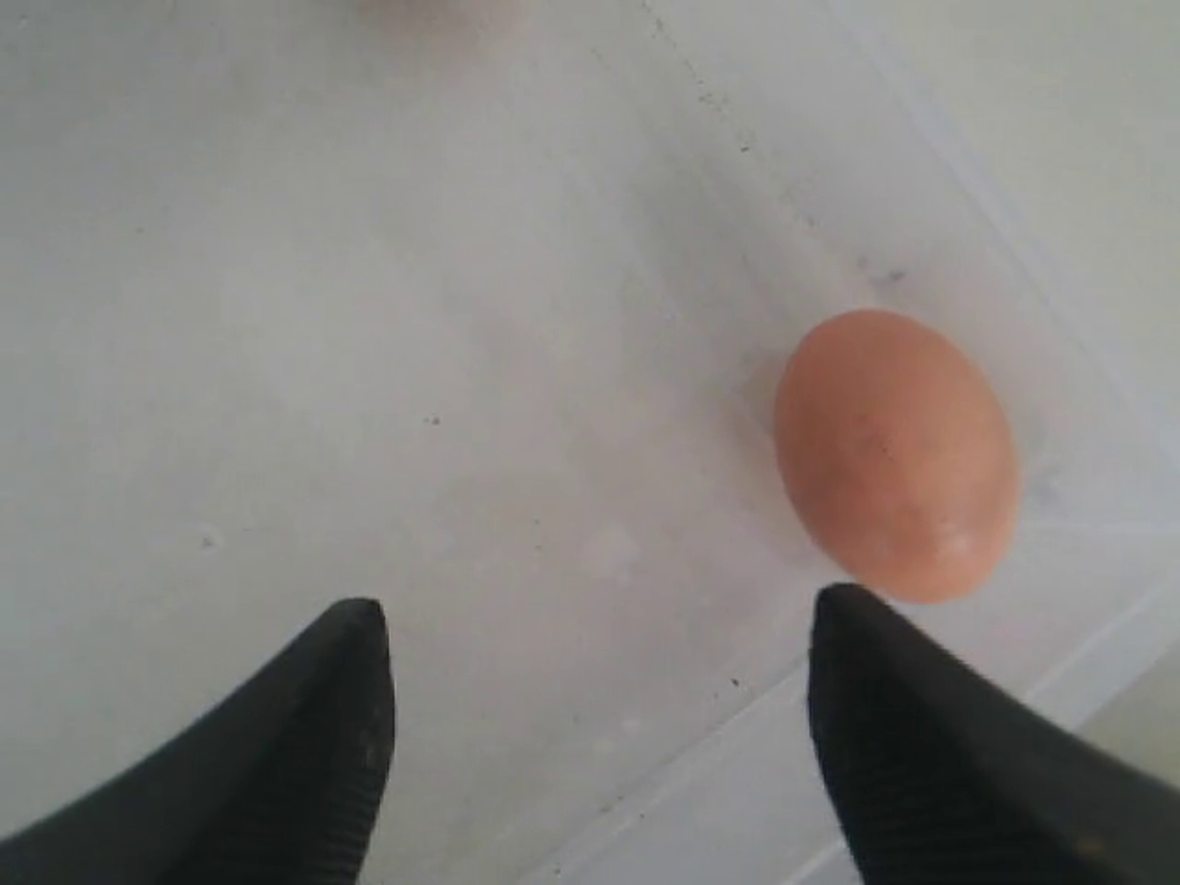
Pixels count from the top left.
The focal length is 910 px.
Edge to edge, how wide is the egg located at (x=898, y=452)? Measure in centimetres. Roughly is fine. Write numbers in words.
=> five centimetres
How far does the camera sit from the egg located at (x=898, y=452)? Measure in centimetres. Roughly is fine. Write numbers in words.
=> sixteen centimetres
